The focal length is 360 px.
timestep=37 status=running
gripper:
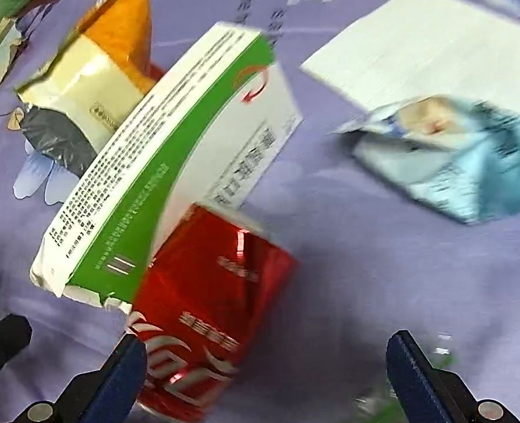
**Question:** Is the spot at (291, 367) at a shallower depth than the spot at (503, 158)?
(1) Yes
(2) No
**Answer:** 2

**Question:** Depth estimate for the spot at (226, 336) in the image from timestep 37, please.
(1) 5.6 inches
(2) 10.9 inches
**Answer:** 1

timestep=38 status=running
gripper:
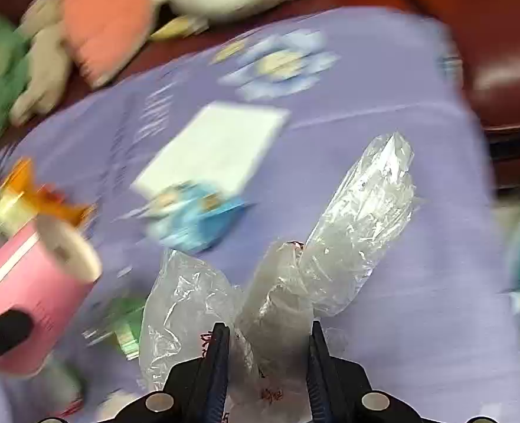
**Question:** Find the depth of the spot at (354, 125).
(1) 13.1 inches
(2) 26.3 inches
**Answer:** 1

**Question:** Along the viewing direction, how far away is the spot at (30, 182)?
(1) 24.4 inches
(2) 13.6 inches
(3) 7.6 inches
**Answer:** 2

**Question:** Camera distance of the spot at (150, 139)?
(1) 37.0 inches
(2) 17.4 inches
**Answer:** 2

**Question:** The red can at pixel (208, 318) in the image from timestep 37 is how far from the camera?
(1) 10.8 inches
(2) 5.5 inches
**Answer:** 2

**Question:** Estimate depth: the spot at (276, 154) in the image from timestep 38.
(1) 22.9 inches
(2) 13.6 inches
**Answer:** 2

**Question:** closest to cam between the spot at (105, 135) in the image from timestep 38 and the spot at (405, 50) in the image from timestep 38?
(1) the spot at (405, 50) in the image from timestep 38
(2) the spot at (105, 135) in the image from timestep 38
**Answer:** 1

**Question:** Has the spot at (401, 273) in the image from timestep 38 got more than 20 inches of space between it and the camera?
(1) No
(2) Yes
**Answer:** 1

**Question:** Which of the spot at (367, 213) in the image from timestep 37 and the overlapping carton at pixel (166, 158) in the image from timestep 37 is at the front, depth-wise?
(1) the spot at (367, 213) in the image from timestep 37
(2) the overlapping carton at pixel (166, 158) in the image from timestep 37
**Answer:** 2

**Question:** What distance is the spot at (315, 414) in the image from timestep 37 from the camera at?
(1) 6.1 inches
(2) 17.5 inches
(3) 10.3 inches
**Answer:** 1

